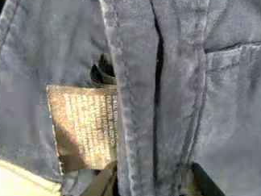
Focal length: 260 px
The grey sewn label at (x=84, y=131) is at a depth of 5 inches.
The distance of the spot at (x=53, y=189) from the spot at (x=128, y=10) is about 4 inches.
The 3D distance between the spot at (x=233, y=164) and the grey sewn label at (x=84, y=131) comes to 3 inches.
In this image, the depth of the spot at (x=53, y=189) is roughly 6 inches.
From where the picture was taken, the spot at (x=18, y=61) is about 5 inches away.
The range from the camera to the spot at (x=128, y=10) is 4 inches.
The photo places the spot at (x=256, y=27) at a depth of 5 inches.
